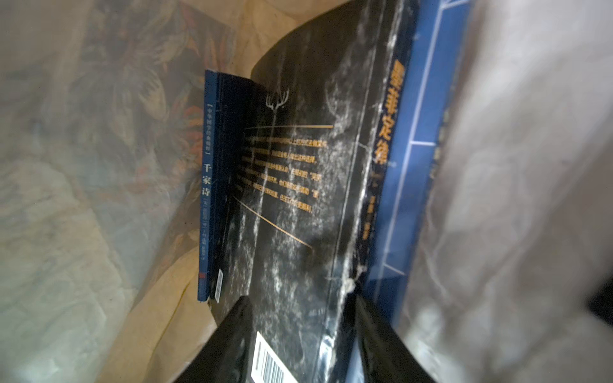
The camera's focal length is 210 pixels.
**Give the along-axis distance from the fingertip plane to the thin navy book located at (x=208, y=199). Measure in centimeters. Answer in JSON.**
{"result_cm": 8.5}

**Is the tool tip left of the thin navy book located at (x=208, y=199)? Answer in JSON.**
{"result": false}

